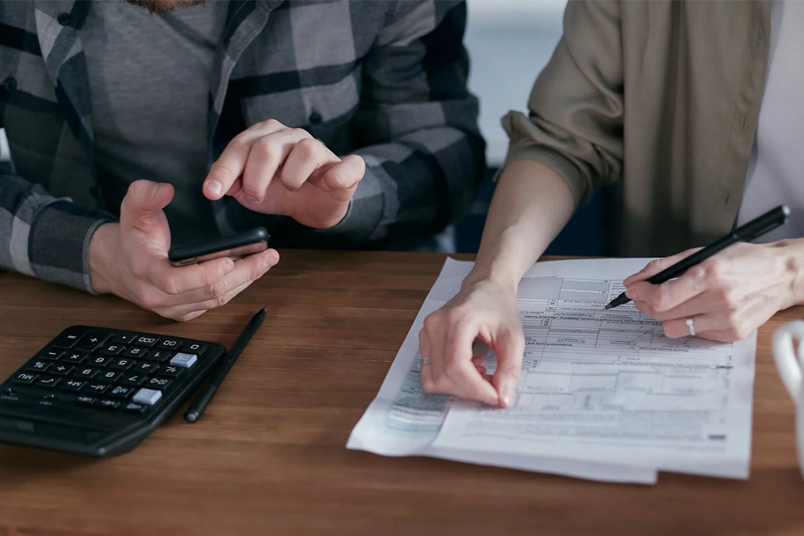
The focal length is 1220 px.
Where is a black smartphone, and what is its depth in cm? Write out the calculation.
Location: (221, 247)
Endpoints: (168, 257), (267, 238)
Size in pixels = √((267 - 168)² + (257 - 238)²) = 101 px
True size ≈ 7.1 cm
Distance = focal length · true size / size in pixels = 1220 · 7.1 / 101 = 85.8 cm
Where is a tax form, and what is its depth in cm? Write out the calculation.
Location: (580, 388)
Endpoints: (383, 388), (751, 391)
Size in pixels = √((751 - 383)² + (391 - 388)²) = 368 px
True size ≈ 23.0 cm
Distance = focal length · true size / size in pixels = 1220 · 23.0 / 368 = 76.2 cm
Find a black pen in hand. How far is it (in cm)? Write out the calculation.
Location: (715, 247)
Endpoints: (604, 308), (788, 210)
Size in pixels = √((788 - 604)² + (308 - 210)²) = 208 px
True size ≈ 13.3 cm
Distance = focal length · true size / size in pixels = 1220 · 13.3 / 208 = 78.0 cm
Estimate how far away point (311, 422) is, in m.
0.777
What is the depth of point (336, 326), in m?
0.895
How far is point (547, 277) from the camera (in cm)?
93.0
